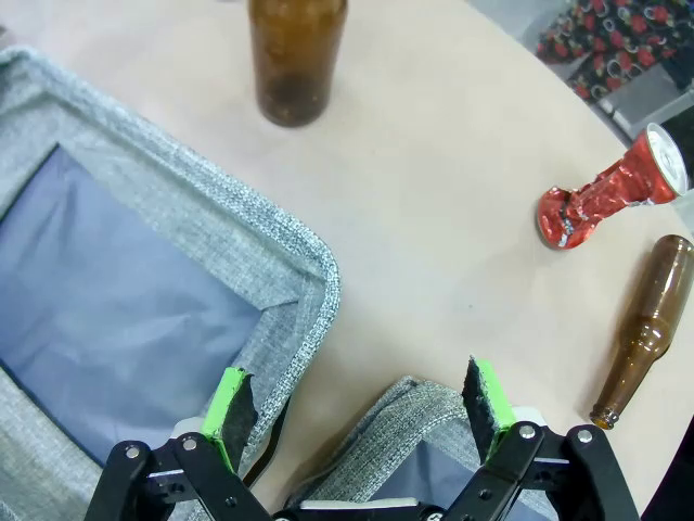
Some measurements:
Which object has the greater depth, the crushed red can seen at (613,188) or the spot at (437,228)? spot at (437,228)
At what distance from the camera does the spot at (332,102) appear, in millimeters? Number only. 280
The spot at (534,393): less than 600mm from camera? yes
Work out how far the spot at (411,303) is from the camera's viewpoint. Use millimeters. Number only. 268
